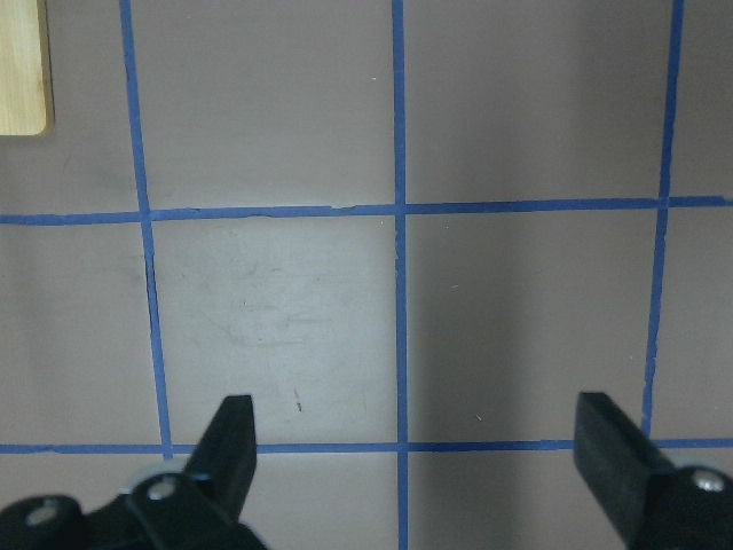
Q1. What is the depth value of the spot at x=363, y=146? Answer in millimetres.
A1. Its depth is about 483 mm.

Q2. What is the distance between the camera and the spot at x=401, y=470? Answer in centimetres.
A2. Close to 54.0 cm.

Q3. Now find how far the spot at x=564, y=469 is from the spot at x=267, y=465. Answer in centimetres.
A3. About 29.8 cm, straight-line.

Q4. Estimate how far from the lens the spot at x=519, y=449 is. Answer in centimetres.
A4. It's roughly 53.2 cm from the lens.

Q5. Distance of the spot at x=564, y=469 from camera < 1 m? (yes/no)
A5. yes

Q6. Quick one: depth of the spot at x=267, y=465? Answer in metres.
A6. Looks like 0.542 m.

